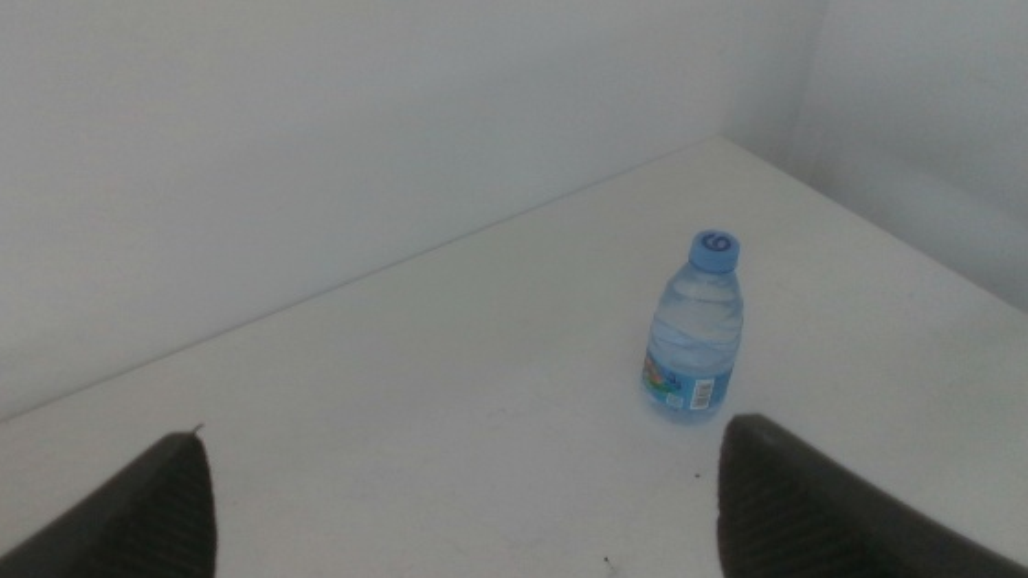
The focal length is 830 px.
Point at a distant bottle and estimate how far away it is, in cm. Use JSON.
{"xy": [696, 329], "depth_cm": 57.4}
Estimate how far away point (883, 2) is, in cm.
88.8
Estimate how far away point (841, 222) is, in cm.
79.9
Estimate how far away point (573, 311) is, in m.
0.735
